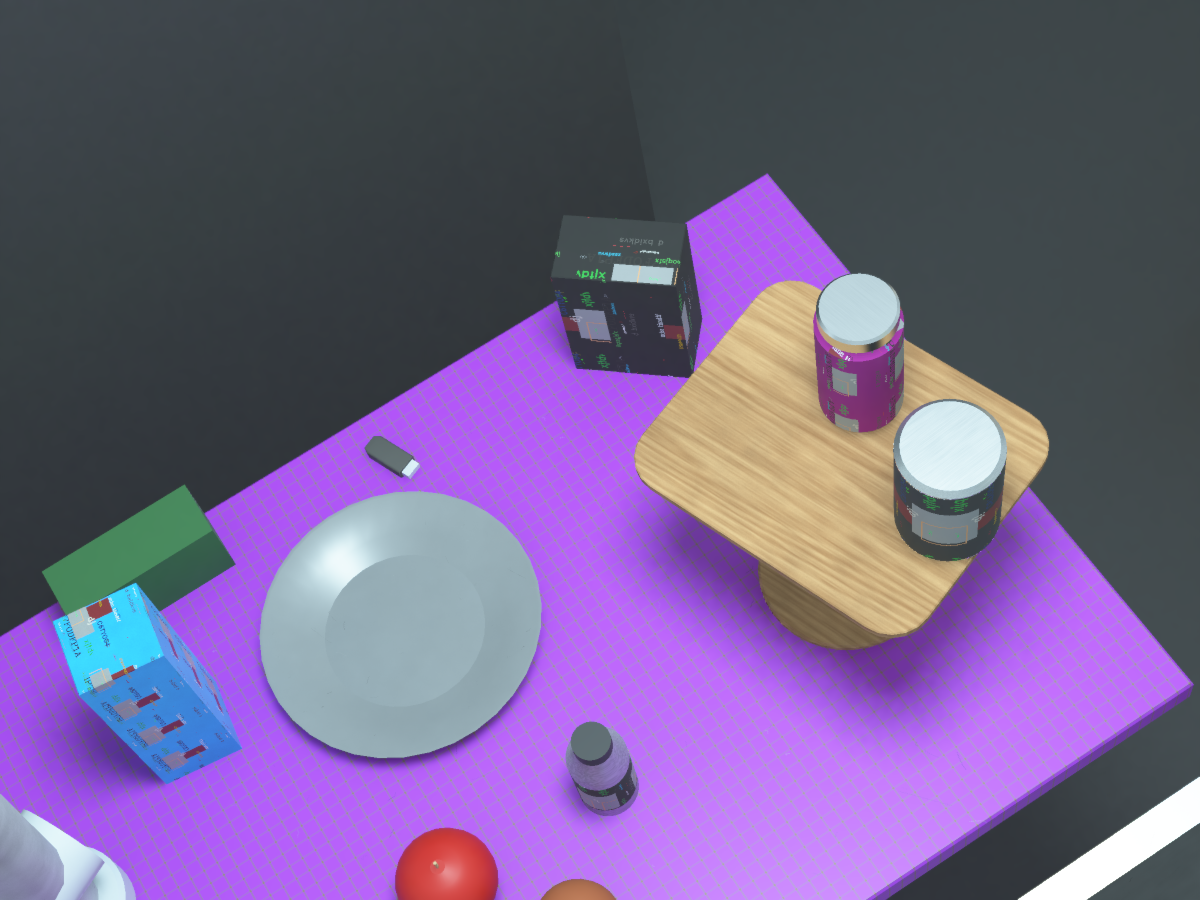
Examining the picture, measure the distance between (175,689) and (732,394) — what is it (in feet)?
1.54

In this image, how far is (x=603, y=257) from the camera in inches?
67.41

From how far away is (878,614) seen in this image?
4.851 ft

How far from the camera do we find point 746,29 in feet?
10.02

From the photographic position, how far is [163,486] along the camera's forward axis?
7.556 ft

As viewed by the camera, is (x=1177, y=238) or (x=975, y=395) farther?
(x=1177, y=238)

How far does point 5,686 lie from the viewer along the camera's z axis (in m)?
1.78

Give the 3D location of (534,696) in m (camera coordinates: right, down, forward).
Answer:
(-0.053, 0.198, 1.716)

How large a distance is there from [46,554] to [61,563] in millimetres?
555

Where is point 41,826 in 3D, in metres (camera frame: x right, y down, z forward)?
(-0.410, 0.277, 1.572)

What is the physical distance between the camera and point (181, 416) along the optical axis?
222.3 cm

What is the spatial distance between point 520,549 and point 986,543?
0.43 m

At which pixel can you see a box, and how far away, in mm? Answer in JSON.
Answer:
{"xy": [146, 684], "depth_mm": 1568}

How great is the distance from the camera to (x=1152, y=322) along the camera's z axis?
108.74 inches

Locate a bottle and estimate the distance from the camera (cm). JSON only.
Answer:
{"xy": [602, 769], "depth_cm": 158.6}

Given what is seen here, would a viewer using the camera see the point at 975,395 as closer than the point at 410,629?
Yes

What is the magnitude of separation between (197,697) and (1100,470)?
4.656 feet

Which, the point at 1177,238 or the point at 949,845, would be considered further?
the point at 1177,238

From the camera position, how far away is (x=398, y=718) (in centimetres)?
171.3
